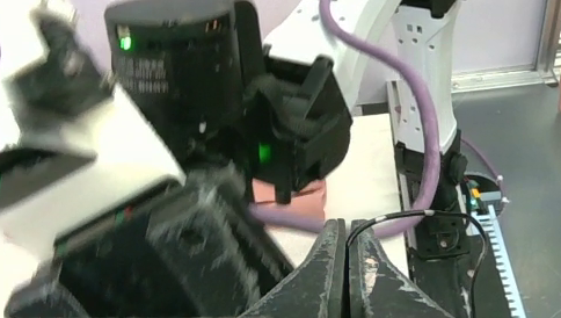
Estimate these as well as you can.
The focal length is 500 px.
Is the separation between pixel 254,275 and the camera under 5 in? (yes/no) no
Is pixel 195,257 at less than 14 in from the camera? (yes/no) yes
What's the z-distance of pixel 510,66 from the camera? approximately 35.1 in
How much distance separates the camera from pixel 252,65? approximately 10.5 in
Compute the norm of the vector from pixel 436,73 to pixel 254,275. approximately 15.4 in
